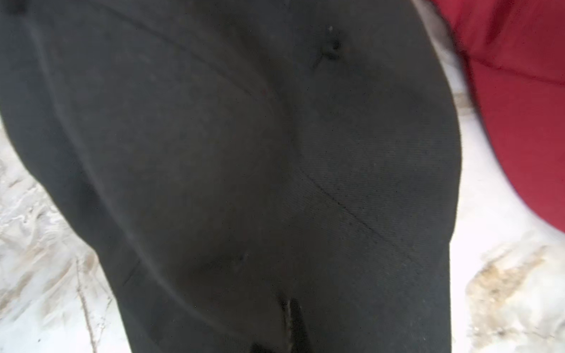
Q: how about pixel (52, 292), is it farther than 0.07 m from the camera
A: Yes.
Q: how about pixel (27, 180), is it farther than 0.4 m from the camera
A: No.
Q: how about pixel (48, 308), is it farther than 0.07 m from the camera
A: Yes.
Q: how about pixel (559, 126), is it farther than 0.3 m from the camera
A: No.
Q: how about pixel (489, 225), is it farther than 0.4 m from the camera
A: No.
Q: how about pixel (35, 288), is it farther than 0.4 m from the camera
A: No.
